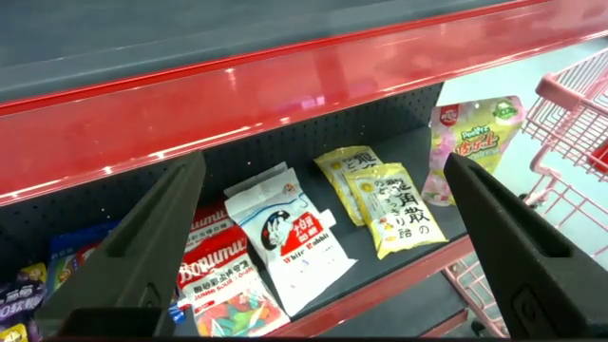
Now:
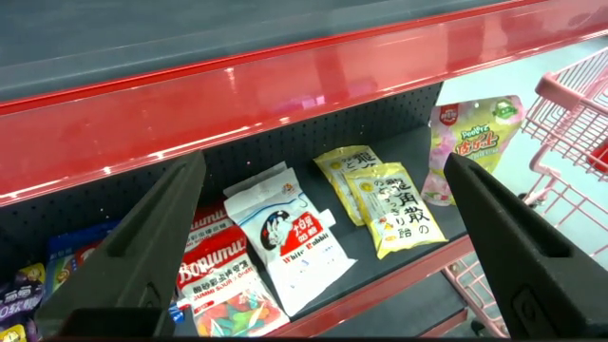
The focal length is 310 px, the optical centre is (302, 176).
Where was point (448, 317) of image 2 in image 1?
[449, 318]
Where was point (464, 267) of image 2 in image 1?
[464, 267]
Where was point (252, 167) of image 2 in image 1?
[252, 167]
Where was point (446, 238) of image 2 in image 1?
[446, 239]
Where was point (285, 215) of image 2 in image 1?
[286, 215]
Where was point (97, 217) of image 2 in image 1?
[98, 216]
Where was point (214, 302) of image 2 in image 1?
[214, 302]
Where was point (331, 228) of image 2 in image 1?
[331, 228]
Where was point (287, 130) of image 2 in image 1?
[287, 130]
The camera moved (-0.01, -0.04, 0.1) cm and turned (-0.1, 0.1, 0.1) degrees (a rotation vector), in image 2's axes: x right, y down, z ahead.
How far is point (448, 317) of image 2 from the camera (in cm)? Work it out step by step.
Same point in image 1: (449, 318)
Lens distortion: small
Corrected for the turn = (449, 318) rotated by (0.1, -0.1, -0.1) degrees = (448, 317)
Shift in x = 448 - 448 = 0 px, too small to triangulate
Depth ~ 86.0 cm
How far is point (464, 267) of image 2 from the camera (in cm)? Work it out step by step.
Same point in image 1: (464, 267)
Lens distortion: small
Corrected for the turn = (464, 267) rotated by (0.1, -0.1, -0.1) degrees = (463, 266)
Shift in x = 463 - 464 = -1 px, too small to triangulate
Depth ~ 96.3 cm
